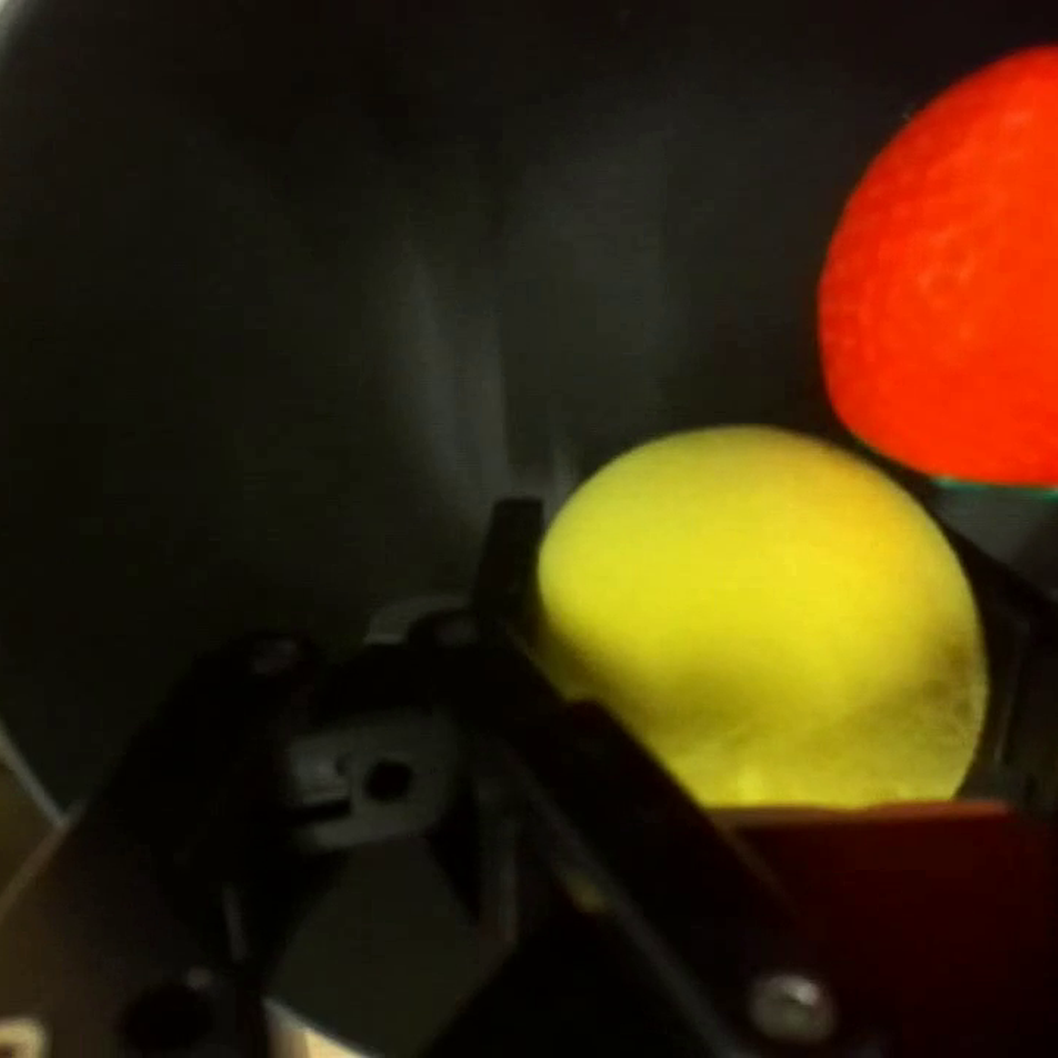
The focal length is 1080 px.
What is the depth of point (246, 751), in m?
0.100
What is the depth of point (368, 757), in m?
0.115
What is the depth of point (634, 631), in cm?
12.5
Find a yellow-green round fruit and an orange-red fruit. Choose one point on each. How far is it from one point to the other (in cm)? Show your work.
Yellow-green round fruit: pixel (763, 619), depth ≈ 12.2 cm
Orange-red fruit: pixel (1049, 281), depth ≈ 11.9 cm
Gap across the image ≈ 4.8 cm
Depth gap = 12.2 − 11.9 = 0.3 cm
Distance = √(gap across the image² + depth gap²) = √(4.8² + 0.3²) = 4.8 cm
